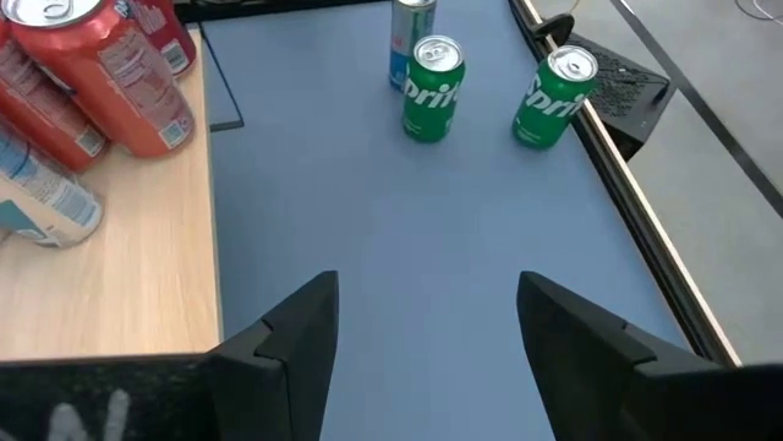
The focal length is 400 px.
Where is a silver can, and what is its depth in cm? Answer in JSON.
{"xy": [50, 208], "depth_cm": 24.9}
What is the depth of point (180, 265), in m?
0.283
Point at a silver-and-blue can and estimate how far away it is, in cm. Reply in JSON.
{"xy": [417, 18], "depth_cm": 46.4}
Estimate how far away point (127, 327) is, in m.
0.263
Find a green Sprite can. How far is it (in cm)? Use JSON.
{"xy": [436, 65], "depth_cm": 42.1}
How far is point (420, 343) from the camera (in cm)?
38.3
